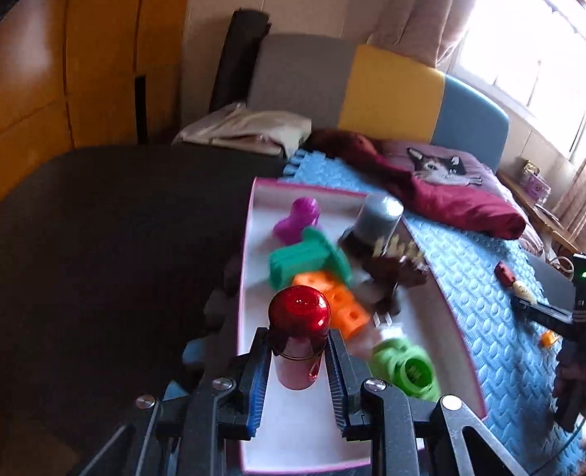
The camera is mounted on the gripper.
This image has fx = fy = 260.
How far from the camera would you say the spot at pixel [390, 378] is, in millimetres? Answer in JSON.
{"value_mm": 136}

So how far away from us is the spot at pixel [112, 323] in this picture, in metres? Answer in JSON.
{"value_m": 0.181}

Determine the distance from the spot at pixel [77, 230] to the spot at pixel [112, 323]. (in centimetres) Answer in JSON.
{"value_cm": 18.6}

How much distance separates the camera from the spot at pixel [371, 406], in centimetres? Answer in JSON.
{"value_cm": 6.5}

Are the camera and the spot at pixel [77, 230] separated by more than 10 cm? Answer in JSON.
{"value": true}

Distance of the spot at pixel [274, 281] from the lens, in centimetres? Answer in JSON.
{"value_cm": 21.8}

